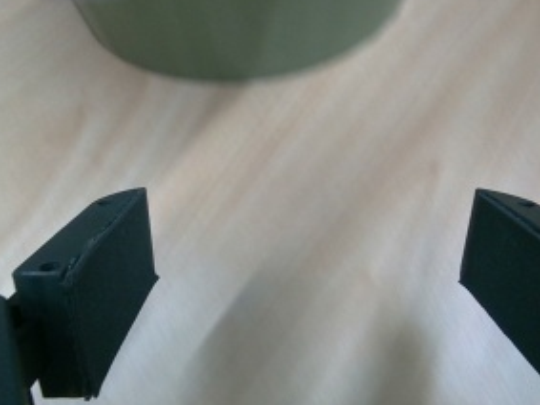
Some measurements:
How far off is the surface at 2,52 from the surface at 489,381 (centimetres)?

about 22.8 cm

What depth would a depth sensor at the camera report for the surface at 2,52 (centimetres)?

about 18.8 cm

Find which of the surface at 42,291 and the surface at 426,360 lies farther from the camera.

the surface at 426,360

